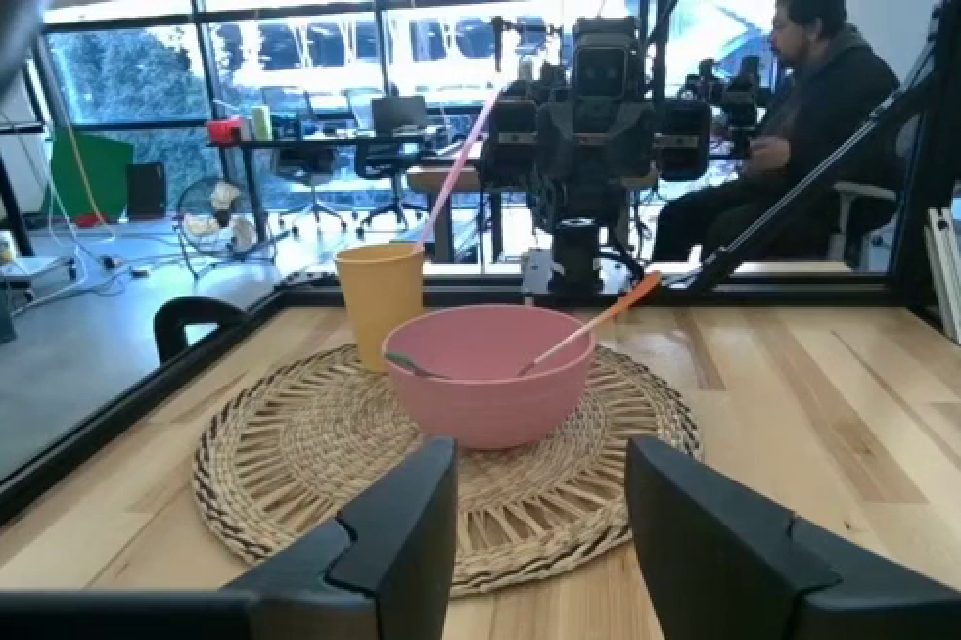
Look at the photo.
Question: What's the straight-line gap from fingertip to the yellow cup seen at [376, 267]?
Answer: approx. 44.5 cm

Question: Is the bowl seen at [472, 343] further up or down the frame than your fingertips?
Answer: up

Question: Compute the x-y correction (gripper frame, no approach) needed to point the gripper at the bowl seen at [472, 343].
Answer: 2.4 cm to the left, then 11.1 cm down

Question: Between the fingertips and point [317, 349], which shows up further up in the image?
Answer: point [317, 349]

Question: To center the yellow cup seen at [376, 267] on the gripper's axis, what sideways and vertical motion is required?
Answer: 10.5 cm to the left, then 5.4 cm down

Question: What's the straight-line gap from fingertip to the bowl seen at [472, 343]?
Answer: approx. 41.2 cm

